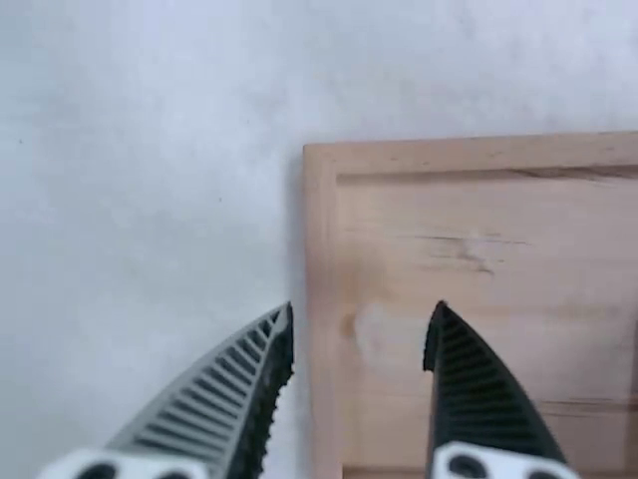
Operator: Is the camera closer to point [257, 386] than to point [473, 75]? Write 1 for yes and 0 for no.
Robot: 1
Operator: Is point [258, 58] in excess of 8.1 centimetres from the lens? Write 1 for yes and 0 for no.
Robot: 1
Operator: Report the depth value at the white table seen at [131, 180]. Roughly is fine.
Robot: 15 centimetres
